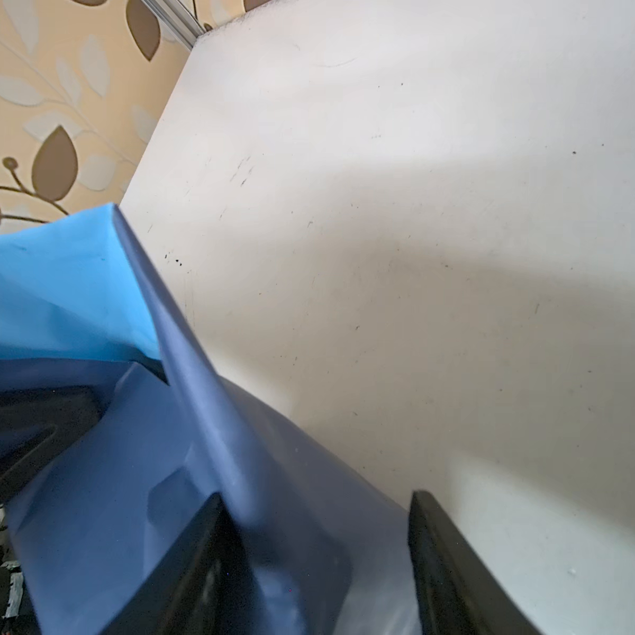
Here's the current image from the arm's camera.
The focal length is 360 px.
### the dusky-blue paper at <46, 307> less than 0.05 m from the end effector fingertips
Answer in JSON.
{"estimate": false}

